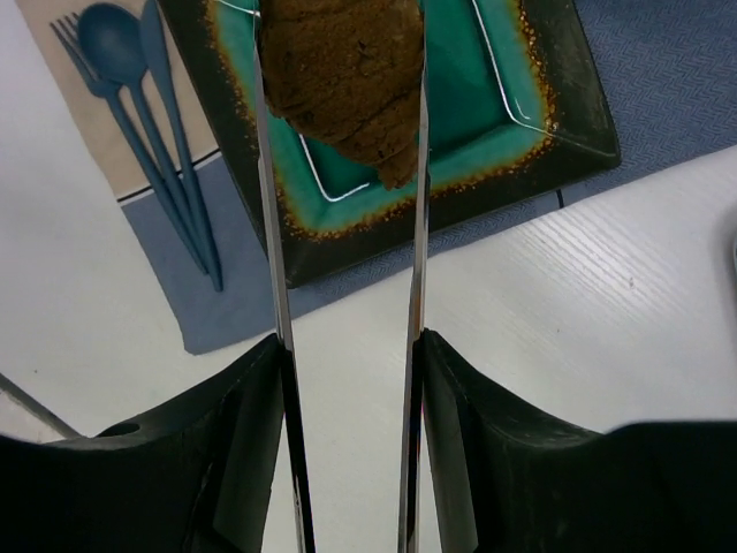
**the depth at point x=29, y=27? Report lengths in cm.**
~29 centimetres.

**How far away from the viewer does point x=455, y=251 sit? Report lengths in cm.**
~29 centimetres.

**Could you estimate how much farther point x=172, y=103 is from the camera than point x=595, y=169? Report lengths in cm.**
~5 centimetres.

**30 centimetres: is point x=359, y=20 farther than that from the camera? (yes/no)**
No.

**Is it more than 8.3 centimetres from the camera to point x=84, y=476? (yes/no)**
No.

